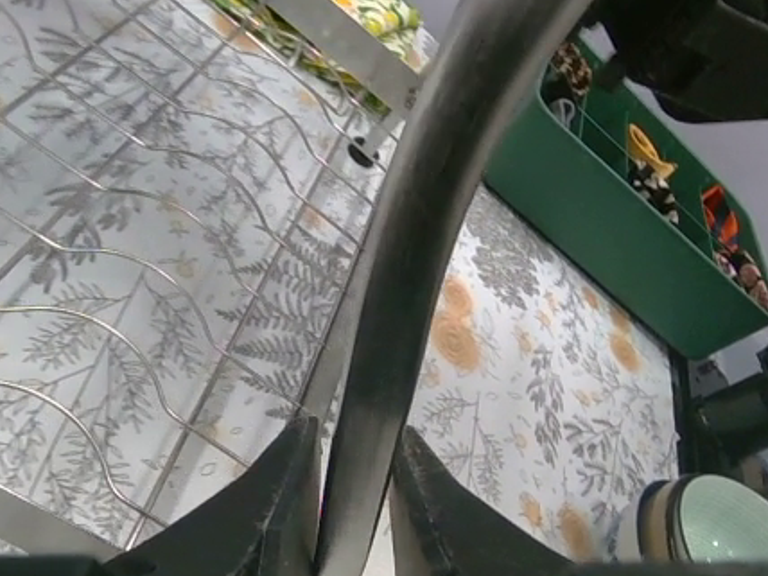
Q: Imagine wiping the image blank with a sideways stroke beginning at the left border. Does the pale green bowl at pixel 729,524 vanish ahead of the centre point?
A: no
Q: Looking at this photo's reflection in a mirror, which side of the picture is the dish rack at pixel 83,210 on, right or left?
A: right
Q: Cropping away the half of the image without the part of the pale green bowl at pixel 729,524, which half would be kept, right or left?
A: right
